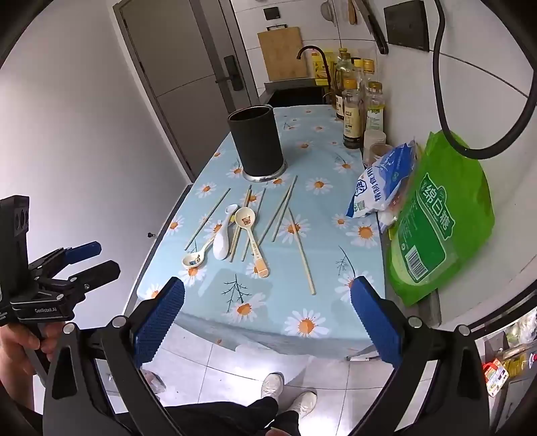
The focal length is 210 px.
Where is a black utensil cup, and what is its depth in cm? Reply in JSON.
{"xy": [254, 132], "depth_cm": 41.3}
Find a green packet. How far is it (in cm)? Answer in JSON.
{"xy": [428, 223], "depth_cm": 19.3}
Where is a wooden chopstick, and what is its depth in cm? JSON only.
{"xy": [218, 202], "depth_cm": 48.9}
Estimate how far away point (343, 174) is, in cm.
46.2
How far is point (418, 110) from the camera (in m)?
0.237
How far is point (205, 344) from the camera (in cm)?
107.5
